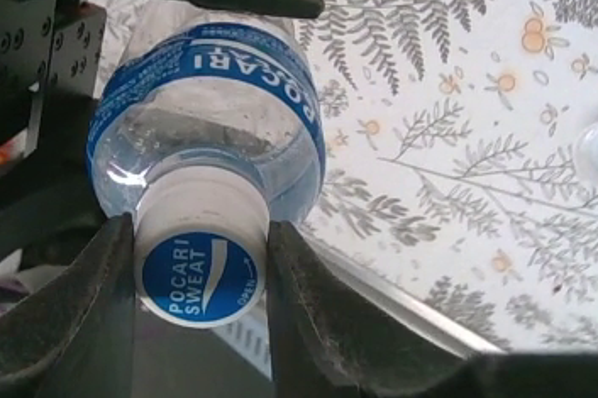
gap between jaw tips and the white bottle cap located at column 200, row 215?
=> 17 mm
